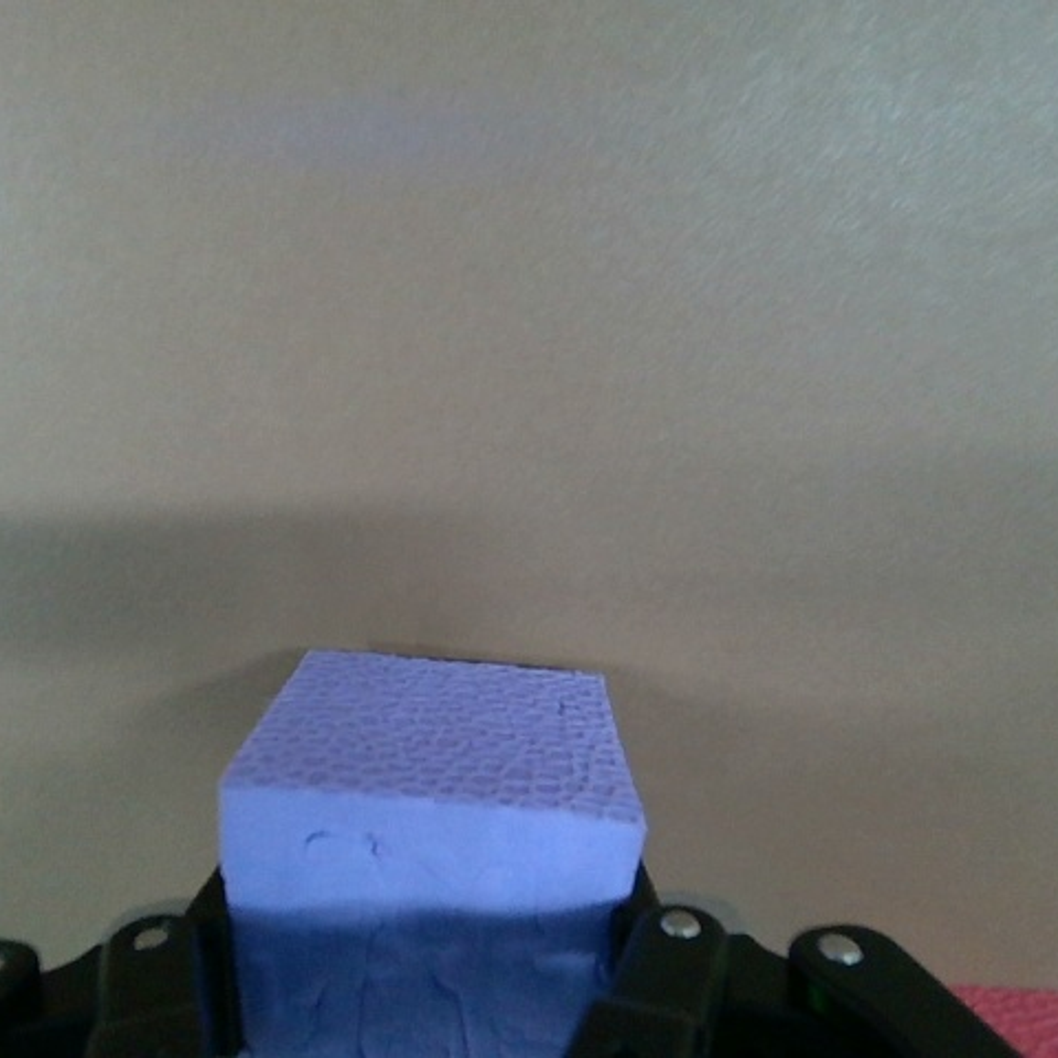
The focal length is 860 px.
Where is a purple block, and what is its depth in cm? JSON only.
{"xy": [433, 825], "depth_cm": 11.9}
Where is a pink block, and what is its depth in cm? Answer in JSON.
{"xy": [1045, 1023], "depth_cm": 18.4}
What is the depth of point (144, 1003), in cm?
9.3
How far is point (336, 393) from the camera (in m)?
0.174
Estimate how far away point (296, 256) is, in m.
0.169
